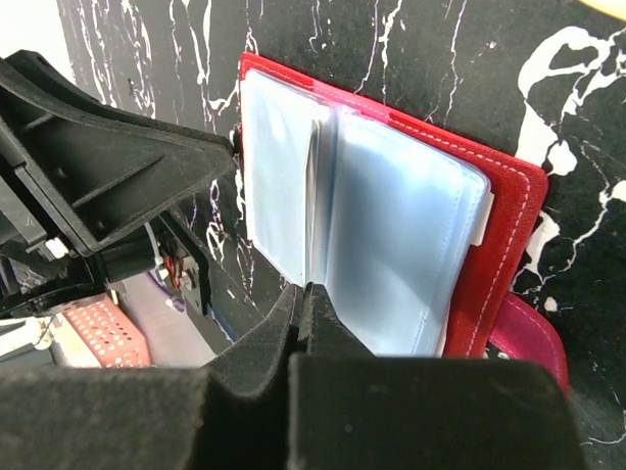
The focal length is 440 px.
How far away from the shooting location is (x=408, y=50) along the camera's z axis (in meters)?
0.141

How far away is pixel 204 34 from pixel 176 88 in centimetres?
6.7

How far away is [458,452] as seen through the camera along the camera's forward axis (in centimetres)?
2.9

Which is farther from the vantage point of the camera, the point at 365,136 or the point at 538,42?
the point at 365,136

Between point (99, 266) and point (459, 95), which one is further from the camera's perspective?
point (99, 266)

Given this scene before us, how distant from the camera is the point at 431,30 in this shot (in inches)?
5.22

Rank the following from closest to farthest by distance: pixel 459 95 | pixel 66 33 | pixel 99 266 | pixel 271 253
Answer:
pixel 459 95 → pixel 271 253 → pixel 99 266 → pixel 66 33

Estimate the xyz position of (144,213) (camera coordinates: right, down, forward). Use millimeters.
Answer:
(-87, -11, 233)

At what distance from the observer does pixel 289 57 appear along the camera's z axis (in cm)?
19.3

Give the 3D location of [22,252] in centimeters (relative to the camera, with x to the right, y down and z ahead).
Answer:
(-23.4, 1.4, 36.2)

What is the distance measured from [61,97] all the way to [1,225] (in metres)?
0.070

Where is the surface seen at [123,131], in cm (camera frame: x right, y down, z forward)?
(-9.3, -5.1, 21.9)

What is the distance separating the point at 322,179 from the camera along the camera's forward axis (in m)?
0.178

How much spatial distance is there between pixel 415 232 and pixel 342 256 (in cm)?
4.6

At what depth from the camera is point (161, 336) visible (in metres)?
0.634

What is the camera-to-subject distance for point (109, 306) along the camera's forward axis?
821mm

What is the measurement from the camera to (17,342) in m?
1.258

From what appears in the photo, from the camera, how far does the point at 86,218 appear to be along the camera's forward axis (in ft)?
0.723

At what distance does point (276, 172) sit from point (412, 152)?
0.078 m

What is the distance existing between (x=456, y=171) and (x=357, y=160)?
43mm

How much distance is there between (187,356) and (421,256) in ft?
1.487

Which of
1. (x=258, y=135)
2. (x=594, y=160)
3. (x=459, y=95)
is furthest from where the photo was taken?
(x=258, y=135)

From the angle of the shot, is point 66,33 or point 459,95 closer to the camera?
point 459,95
